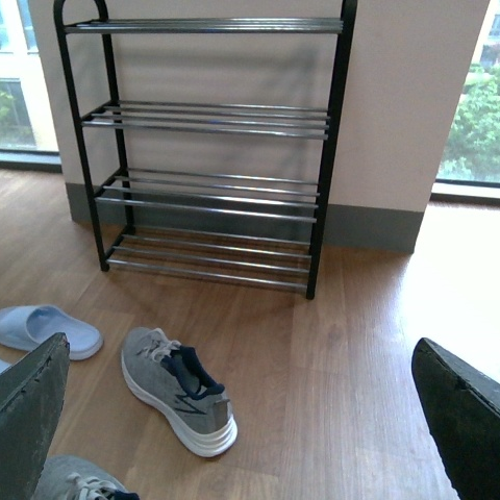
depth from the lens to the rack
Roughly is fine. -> The depth is 1078 mm.
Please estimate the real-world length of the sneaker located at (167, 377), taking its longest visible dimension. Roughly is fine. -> I'd put the sneaker located at (167, 377) at 250 mm.
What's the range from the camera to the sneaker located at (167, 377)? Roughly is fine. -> Estimated at 636 mm.
